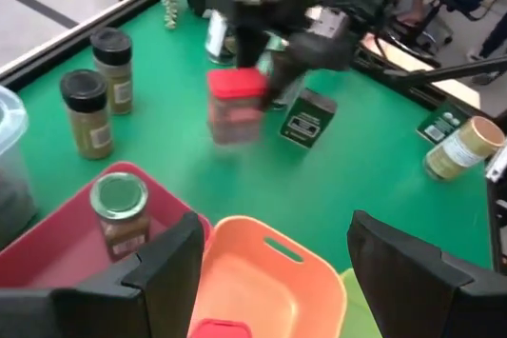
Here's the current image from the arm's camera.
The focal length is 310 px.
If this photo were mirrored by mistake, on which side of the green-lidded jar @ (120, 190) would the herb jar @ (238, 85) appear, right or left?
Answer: Left
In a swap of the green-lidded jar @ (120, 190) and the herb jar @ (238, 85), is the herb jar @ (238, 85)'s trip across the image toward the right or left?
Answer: Left
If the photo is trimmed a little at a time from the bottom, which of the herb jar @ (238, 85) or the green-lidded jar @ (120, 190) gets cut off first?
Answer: The green-lidded jar
